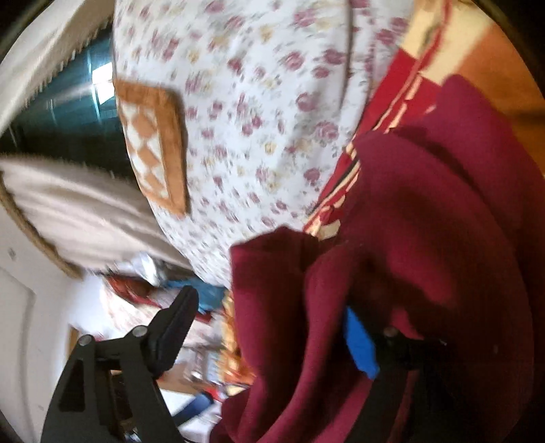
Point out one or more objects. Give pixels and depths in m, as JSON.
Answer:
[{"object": "orange checked pillow", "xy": [152, 142], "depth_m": 0.396}]

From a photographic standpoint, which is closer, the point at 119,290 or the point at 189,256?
the point at 189,256

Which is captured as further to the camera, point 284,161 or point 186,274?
point 186,274

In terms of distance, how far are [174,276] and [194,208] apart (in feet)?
3.38

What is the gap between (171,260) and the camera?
1.05m

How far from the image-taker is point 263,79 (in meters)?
0.23

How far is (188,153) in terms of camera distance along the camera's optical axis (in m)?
0.41

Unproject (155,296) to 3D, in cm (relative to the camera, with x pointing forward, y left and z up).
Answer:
(121.8, 72.2, -42.5)

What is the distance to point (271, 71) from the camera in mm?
208

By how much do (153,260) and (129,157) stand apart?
88.4 cm

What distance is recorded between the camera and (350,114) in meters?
0.20

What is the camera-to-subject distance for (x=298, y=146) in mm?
260

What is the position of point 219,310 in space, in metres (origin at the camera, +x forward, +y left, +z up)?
(1.236, 0.277, -0.492)

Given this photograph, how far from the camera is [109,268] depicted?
1.25m

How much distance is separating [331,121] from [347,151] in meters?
0.04

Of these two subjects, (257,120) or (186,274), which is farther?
(186,274)

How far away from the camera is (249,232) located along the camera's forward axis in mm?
488

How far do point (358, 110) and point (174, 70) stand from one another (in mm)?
309
